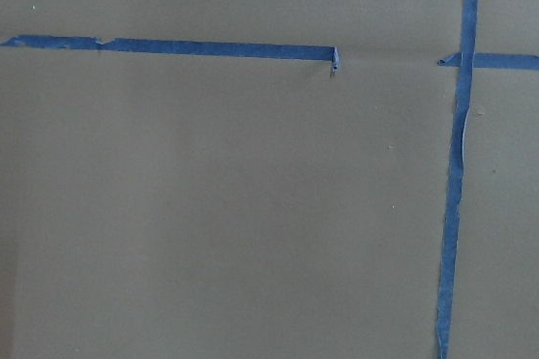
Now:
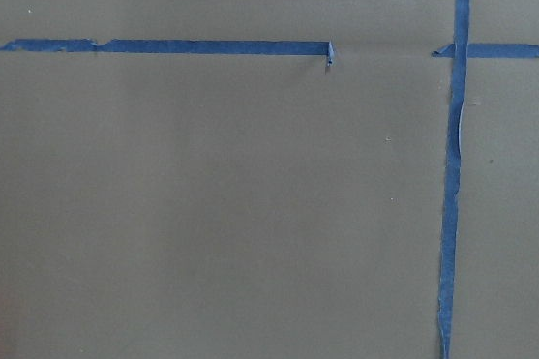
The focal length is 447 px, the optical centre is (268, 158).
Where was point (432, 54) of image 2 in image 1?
[437, 63]
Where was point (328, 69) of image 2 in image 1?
[333, 74]
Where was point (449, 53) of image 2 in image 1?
[455, 62]
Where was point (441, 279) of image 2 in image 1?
[441, 288]
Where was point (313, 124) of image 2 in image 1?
[316, 129]
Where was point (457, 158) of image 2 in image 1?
[460, 168]
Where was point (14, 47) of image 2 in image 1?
[17, 43]
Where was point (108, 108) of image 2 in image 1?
[111, 108]
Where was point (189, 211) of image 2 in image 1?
[189, 213]
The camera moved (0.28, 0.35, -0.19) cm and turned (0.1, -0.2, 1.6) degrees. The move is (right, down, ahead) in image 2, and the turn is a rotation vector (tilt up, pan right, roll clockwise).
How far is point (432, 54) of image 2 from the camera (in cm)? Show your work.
Same point in image 1: (437, 63)
Lens distortion: small
With the camera's turn undone = (437, 63) rotated by (-0.1, 0.2, -1.6) degrees = (436, 59)
Shift in y = 59 - 54 = 5 px, too small to triangulate
Depth by eye ≈ 31.7 cm
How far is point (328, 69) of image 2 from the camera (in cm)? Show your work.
Same point in image 1: (333, 74)
Lens distortion: small
With the camera's turn undone = (333, 74) rotated by (-0.1, 0.2, -1.6) degrees = (332, 73)
Shift in x = 332 - 328 = 4 px, too small to triangulate
Depth by eye ≈ 32.5 cm
